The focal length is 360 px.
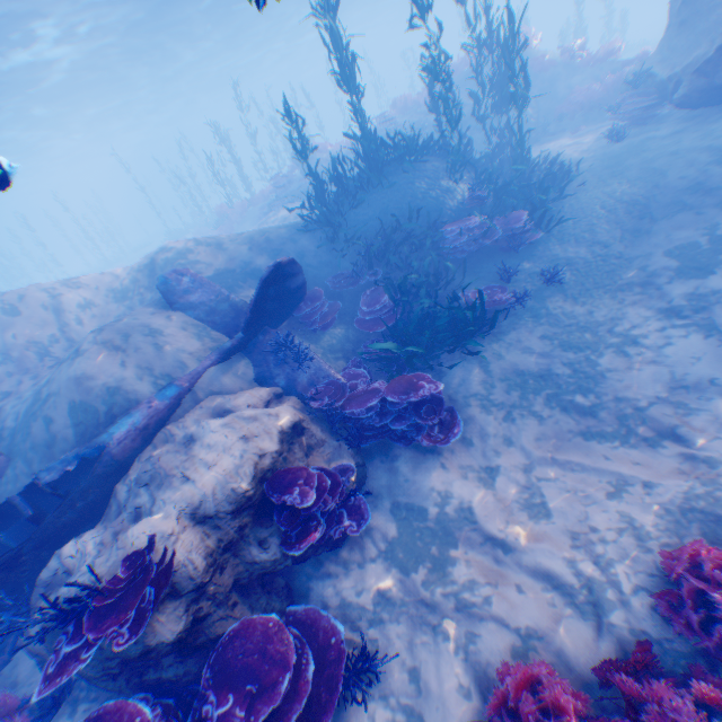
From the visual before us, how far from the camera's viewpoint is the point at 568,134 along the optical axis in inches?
615

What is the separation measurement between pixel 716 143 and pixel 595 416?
7.61 metres

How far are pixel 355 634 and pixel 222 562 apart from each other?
204 centimetres

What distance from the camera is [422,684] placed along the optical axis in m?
4.30

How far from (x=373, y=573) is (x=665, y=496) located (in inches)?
164

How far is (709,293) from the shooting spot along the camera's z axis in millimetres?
6562

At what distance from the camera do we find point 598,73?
15875 millimetres

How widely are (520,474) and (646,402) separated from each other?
243cm

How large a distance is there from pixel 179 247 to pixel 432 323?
319 inches

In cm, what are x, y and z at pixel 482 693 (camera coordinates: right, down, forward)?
(135, 368, 400)

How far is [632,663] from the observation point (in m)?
3.55

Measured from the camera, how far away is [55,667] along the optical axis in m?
3.71

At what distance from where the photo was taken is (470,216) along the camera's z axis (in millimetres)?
10508

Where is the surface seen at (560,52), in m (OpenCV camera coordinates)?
(9.39, -14.56, 17.03)

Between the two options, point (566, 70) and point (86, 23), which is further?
point (86, 23)

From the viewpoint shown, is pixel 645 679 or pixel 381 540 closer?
pixel 645 679

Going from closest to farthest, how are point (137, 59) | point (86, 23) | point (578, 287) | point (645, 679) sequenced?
point (645, 679)
point (578, 287)
point (86, 23)
point (137, 59)

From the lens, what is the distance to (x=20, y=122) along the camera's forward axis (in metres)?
29.7

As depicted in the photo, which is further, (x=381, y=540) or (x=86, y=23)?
(x=86, y=23)

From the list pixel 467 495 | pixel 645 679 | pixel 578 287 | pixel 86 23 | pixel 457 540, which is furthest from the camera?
pixel 86 23

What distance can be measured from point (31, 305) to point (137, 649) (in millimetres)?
10126

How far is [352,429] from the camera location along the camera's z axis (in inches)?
258

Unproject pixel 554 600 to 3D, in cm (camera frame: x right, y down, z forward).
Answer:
(237, 294, 443)
